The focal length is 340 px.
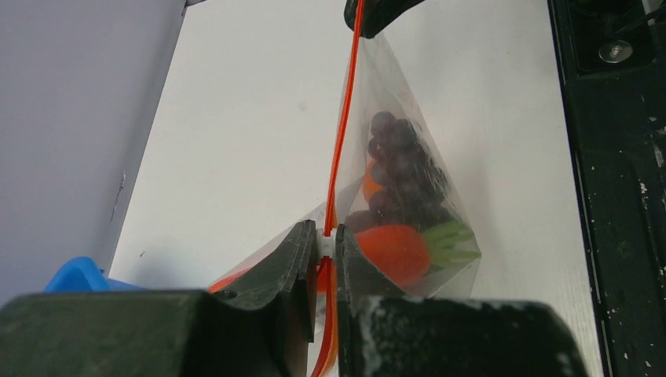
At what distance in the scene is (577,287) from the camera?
329mm

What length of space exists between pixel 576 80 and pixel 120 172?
2.496ft

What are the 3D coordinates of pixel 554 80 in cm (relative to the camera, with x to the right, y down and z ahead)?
(25.9, -13.4, 40.3)

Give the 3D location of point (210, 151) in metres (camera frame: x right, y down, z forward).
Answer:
(-0.221, -0.072, 0.593)

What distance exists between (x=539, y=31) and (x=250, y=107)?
444 millimetres

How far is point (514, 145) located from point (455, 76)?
12.6cm

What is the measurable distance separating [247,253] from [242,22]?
1.557 ft

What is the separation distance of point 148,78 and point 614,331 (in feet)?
2.836

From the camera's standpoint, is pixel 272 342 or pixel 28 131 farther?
pixel 28 131

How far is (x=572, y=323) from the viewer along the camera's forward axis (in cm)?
32.2

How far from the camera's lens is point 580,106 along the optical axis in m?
0.381

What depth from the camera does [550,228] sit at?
1.162ft

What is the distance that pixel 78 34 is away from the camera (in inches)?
23.66

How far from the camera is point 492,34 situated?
455 mm

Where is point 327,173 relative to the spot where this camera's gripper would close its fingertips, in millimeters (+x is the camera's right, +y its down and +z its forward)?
(-9, -44, 335)

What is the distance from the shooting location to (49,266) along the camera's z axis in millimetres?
552

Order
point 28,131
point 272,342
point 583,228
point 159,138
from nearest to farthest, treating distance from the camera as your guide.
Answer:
1. point 272,342
2. point 583,228
3. point 28,131
4. point 159,138

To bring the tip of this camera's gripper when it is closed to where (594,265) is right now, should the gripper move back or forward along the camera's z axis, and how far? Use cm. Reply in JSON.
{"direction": "forward", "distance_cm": 18.0}

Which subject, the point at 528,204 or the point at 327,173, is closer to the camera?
the point at 528,204

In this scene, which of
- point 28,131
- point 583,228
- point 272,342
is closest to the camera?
point 272,342

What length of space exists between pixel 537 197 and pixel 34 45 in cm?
76.6

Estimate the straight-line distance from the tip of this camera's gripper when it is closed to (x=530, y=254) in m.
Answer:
0.294

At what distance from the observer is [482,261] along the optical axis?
36.9cm

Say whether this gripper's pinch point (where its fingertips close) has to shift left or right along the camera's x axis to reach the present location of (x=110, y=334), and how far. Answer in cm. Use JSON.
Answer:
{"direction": "left", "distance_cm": 1.6}

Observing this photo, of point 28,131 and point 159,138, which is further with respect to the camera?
point 159,138

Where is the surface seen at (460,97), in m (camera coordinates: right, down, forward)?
(0.160, -0.123, 0.443)

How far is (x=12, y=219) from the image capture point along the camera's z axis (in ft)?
1.677
